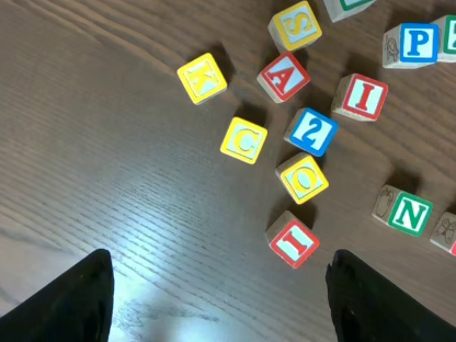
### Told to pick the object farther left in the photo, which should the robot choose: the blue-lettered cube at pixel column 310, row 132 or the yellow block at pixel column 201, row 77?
the yellow block

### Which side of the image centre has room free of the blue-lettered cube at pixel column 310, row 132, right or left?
left

